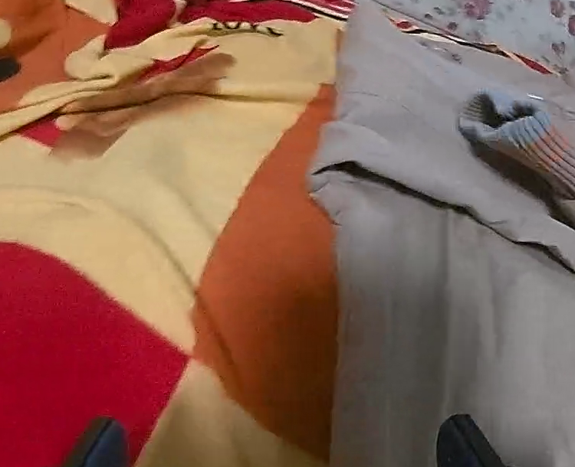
> How far into the scene is pixel x=348, y=321, counting from the camera? Reply in plain English.
The distance between the lens and pixel x=348, y=321 is 15.8 cm.
> How much distance separates the camera from pixel x=43, y=88? Reply in plain English.
The depth of pixel x=43, y=88 is 25.8 cm.
> At what distance from the camera does pixel x=567, y=313 appear? Reply in plain English.
From the lens, pixel x=567, y=313 is about 16.5 cm away.
> Estimate how far from the lens pixel x=168, y=395 is. Reply in plain English.
The distance between the lens and pixel x=168, y=395 is 15.4 cm.
> Please report the distance between the lens and pixel x=369, y=221. Reply in plain English.
From the lens, pixel x=369, y=221 is about 18.1 cm away.
> Please identify which of pixel x=58, y=390 and pixel x=365, y=219 is nearest the camera. Reply in plain English.
Looking at pixel x=58, y=390 and pixel x=365, y=219, what sits nearer the lens is pixel x=58, y=390.
